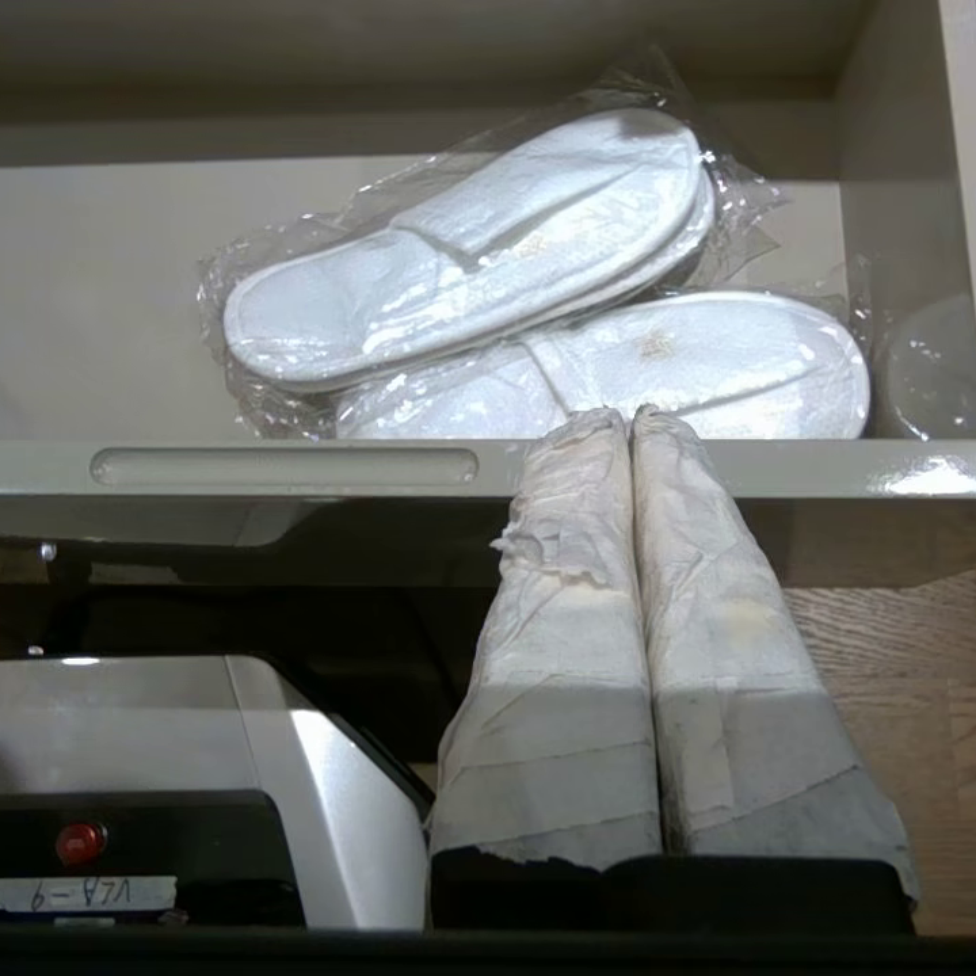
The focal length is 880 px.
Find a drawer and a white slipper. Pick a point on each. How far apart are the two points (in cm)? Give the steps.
Drawer: at (37, 147), depth: about 53.7 cm
White slipper: at (519, 246), depth: about 45.8 cm
Difference across the image: about 31.3 cm
Depth difference = 53.7 - 45.8 = 7.9 cm
Straight-line distance = sqrt(difference across the image^2 + depth difference^2) = sqrt(31.3^2 + 7.9^2) = 32.3 cm
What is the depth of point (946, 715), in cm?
81.3
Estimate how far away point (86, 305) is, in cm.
51.1
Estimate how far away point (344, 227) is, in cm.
48.7
